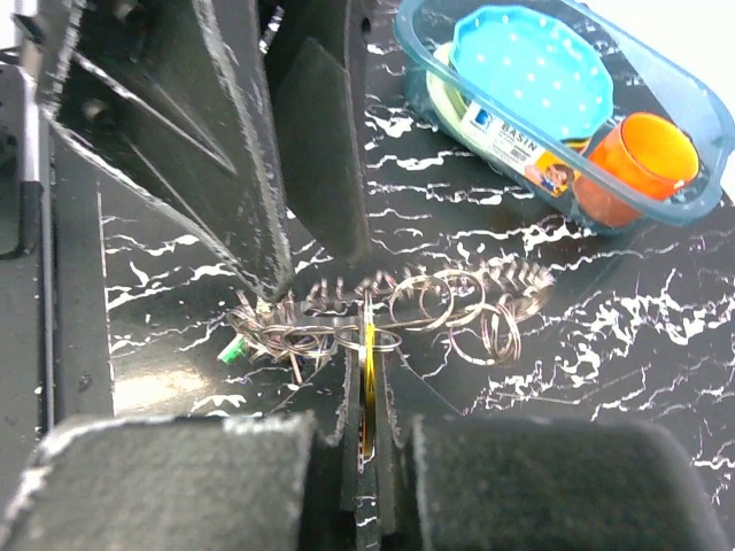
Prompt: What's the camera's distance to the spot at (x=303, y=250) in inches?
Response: 15.4 inches

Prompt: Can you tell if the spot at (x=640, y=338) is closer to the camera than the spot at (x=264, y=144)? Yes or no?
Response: no

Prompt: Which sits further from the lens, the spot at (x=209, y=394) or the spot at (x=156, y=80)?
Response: the spot at (x=209, y=394)

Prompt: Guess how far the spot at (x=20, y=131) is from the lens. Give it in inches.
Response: 14.8 inches

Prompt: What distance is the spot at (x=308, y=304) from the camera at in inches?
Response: 14.4 inches

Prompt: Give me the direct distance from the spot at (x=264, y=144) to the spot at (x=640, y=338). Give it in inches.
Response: 17.1 inches

